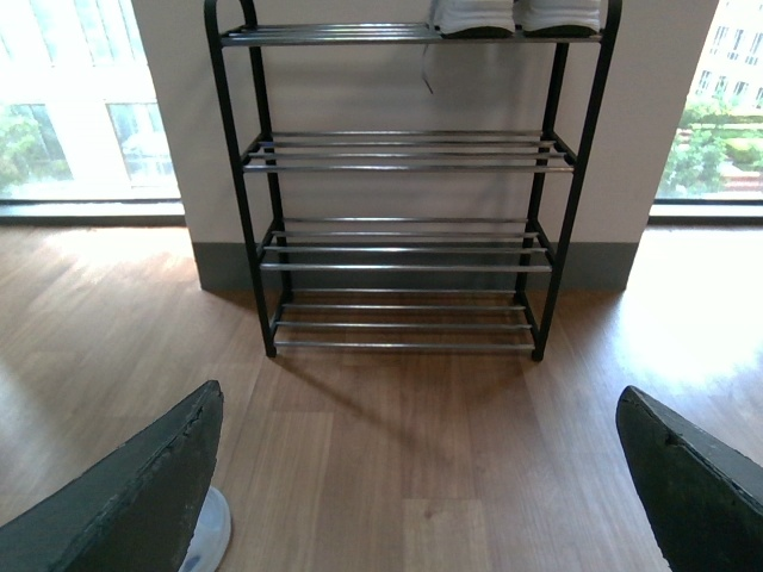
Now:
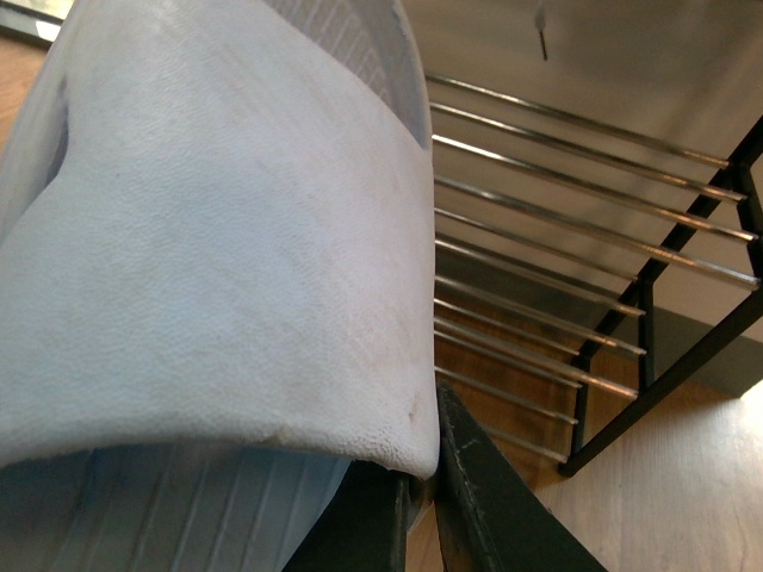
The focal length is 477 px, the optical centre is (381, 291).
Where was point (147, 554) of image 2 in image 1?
on the gripper
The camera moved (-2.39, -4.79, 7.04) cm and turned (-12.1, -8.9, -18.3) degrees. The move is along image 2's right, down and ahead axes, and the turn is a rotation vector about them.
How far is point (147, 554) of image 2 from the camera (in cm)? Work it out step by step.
Same point in image 1: it moves with the camera, so can't triangulate
Depth by eye ≈ 7.2 cm
